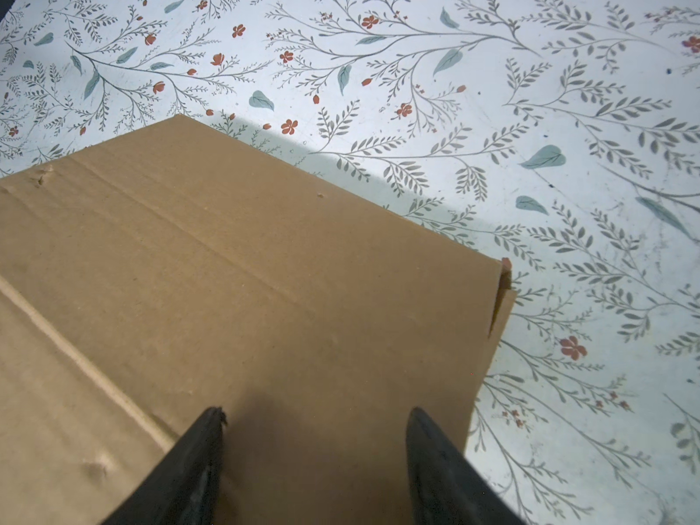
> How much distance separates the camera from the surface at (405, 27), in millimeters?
292 millimeters.
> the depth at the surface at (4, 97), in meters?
0.328 meters.
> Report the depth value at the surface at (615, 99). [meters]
0.257 meters.
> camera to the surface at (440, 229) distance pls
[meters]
0.244 meters.
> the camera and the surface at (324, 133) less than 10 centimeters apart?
No.
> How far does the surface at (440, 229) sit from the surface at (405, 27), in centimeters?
19.7 centimeters.
